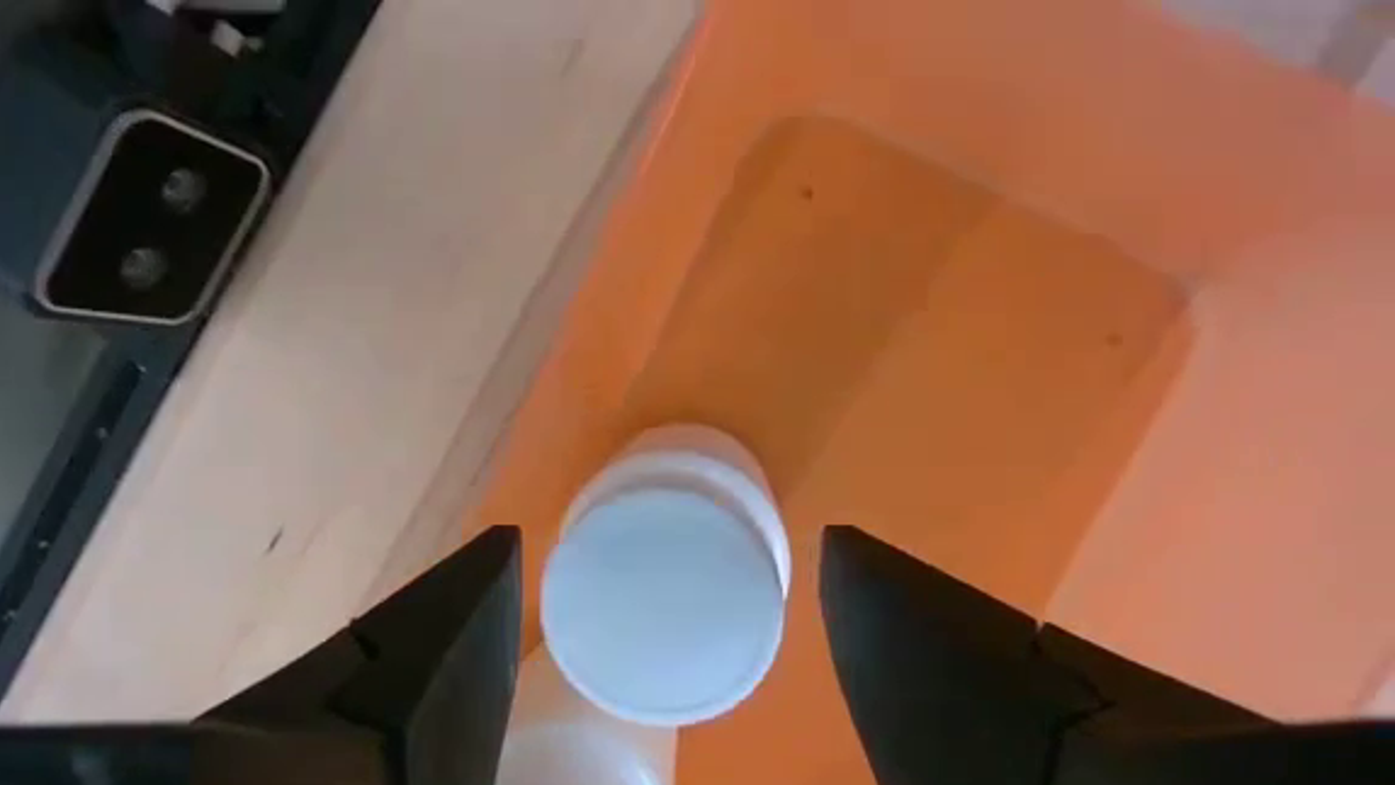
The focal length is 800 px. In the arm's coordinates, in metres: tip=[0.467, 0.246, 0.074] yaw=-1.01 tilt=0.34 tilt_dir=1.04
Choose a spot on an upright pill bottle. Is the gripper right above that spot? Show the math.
Upright pill bottle: at (664, 599)
Going straight down, the gripper lands at: (687, 570)
Error right in the image ~ -0.003 m
Error up in the image ~ -0.003 m
Image right, in the arm's axes = (cos(yaw), sin(yaw)) = (cos(-1.01), sin(-1.01)) = (0.532, -0.847)
Image up, in the arm's axes = (-sin(yaw), cos(yaw)) = (0.847, 0.532)
Move = error right * image right + error up * image up = -0.003 * (0.532, -0.847) + (-0.003) * (0.847, 0.532) = (-0.004, 0.001) m
Goal = tip + move = (0.467, 0.246) + (-0.004, 0.001) = (0.463, 0.247) m
Length of the move = sqrt((-0.004)**2 + 0.001**2) = 0.004 m
Lined up (within 0.02 m)? 0.004 < 0.02, so yes
